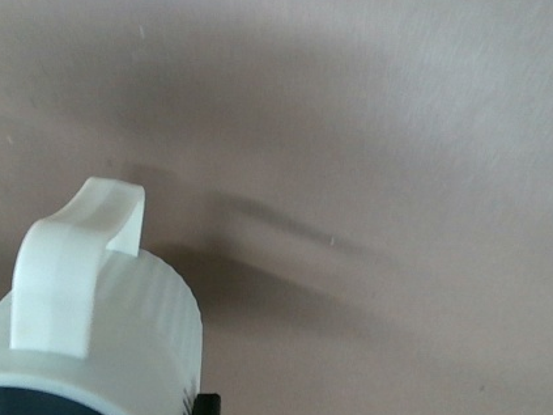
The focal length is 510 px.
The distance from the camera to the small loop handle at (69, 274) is 0.107 meters.
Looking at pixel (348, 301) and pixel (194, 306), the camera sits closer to pixel (194, 306).
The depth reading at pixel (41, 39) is 0.198 meters.
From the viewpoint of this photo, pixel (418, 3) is 0.187 meters away.
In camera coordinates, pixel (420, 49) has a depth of 0.191 meters.
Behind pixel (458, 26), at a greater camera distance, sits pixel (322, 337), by 0.035 meters.
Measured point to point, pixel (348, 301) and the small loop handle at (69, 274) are 0.137 meters apart.
